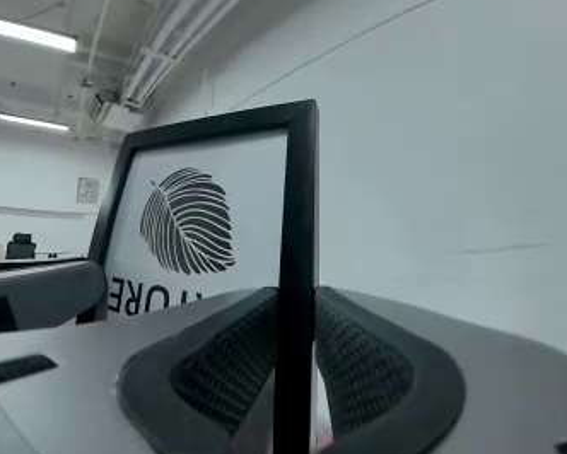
camera to the surface at (x=444, y=309) distance pls About 36.3 in
Let me know the depth of the surface at (x=475, y=306). About 32.9 in
How much distance separates the camera from the surface at (x=239, y=7)? About 75.2 in
Can you tell how far the surface at (x=352, y=256) is from the camera? About 48.5 in
